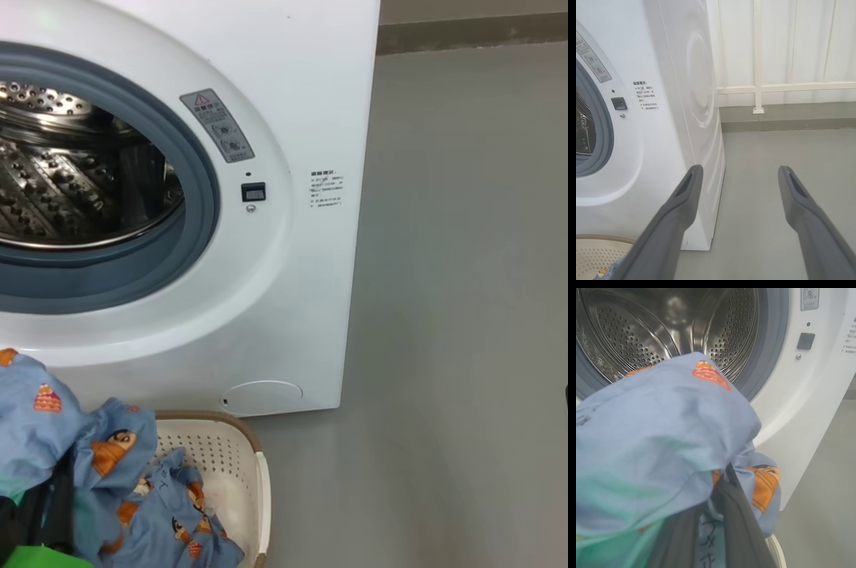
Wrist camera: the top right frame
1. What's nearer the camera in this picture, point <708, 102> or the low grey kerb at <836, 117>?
Point <708, 102>.
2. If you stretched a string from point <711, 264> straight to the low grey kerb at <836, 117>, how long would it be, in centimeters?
About 91.9 centimeters.
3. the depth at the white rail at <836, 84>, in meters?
About 0.960 meters.
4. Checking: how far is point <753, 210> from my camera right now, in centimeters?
About 63.1 centimeters.
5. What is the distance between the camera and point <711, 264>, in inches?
About 20.1 inches.
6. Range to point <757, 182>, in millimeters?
About 736 millimeters.
